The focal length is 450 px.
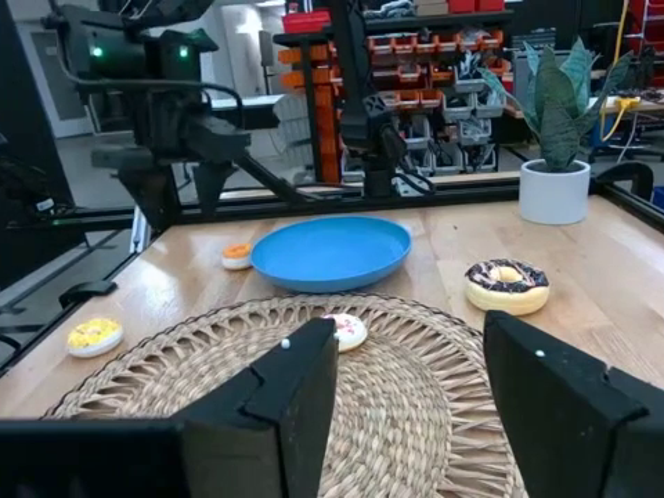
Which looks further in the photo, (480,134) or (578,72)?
(480,134)

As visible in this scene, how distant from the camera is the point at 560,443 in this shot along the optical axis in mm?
69

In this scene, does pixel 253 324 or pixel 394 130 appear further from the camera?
pixel 394 130

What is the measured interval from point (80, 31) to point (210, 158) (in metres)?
0.15

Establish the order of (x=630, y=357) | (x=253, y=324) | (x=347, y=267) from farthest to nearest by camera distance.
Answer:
(x=347, y=267), (x=253, y=324), (x=630, y=357)

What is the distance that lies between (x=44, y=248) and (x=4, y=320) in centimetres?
69.2

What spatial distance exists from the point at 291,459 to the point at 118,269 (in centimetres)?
63.1

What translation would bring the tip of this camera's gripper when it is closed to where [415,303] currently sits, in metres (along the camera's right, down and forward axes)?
(0.063, 0.034, 0.331)

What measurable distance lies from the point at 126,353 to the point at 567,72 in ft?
1.93

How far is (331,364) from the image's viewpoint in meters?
0.09

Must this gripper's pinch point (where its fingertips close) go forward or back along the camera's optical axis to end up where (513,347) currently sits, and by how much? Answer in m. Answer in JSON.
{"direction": "back", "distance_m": 0.022}

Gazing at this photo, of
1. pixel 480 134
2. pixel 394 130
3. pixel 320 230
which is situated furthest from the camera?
pixel 480 134

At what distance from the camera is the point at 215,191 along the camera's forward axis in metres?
0.56

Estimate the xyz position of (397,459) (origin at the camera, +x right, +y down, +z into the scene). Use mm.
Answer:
(41, 132, 275)

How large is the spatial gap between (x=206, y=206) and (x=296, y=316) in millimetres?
213

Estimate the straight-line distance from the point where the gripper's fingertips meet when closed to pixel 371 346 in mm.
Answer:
286

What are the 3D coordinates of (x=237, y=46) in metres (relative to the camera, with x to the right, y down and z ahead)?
(-0.865, -1.873, 4.281)

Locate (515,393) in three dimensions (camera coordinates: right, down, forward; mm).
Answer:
(36, 29, 86)

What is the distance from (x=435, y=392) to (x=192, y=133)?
1.168 ft

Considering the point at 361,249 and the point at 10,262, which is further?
the point at 10,262

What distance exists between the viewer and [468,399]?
1.041 ft

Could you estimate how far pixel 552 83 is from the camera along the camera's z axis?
54.3 cm

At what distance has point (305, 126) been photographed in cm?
256.4

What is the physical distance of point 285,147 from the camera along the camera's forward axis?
2.76 m

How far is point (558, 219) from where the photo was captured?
2.006 feet

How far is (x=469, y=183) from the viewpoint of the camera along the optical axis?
2.626ft

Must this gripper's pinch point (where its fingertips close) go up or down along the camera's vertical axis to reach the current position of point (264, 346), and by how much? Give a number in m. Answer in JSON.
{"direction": "down", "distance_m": 0.066}
